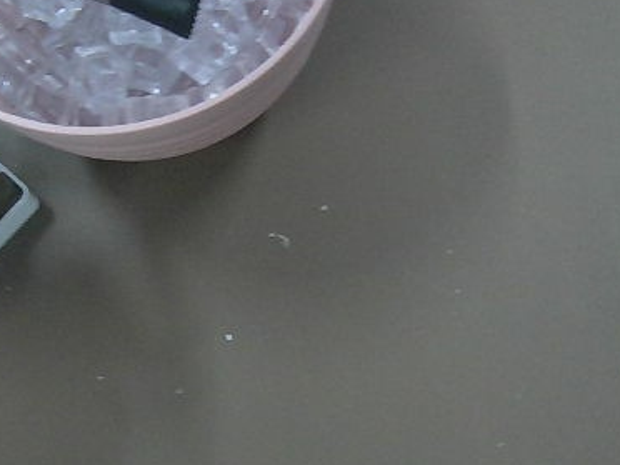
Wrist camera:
Which object, the spot at pixel <112, 439> or the spot at pixel <364, 84>, has more distance to the camera?
Options: the spot at pixel <112, 439> | the spot at pixel <364, 84>
-> the spot at pixel <364, 84>
Are the camera and the spot at pixel <560, 49> separated by more than 20 cm?
Options: Yes | No
-> Yes
Is the spot at pixel <140, 84> out past 77 cm from the camera?
Options: Yes | No
-> No
Camera-to-spot at pixel <324, 84> range?
Options: 20.9 cm | 40.7 cm
-> 40.7 cm
